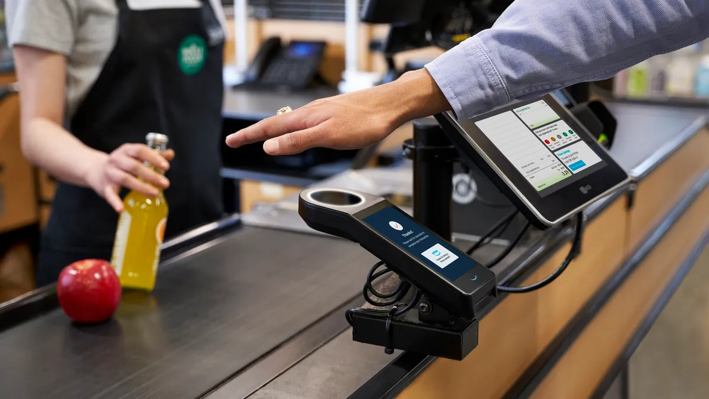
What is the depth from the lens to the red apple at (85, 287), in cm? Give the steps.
Edge pixels: (56, 291), (121, 291)
Physical size across the line of sight ≈ 9.9 cm
Size in pixels = 121 − 56 = 65 px
Focal length ≈ 750 px
Distance from the camera = focal length × physical size / size in pixels = 750 × 9.9 / 65 = 114.2 cm
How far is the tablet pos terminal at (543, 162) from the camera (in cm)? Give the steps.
Edge pixels: (446, 111), (558, 224)
Physical size across the line of sight ≈ 22.5 cm
Size in pixels = √((558 − 446)² + (224 − 111)²) = 159 px
Distance from the camera = focal length × physical size / size in pixels = 750 × 22.5 / 159 = 106.1 cm
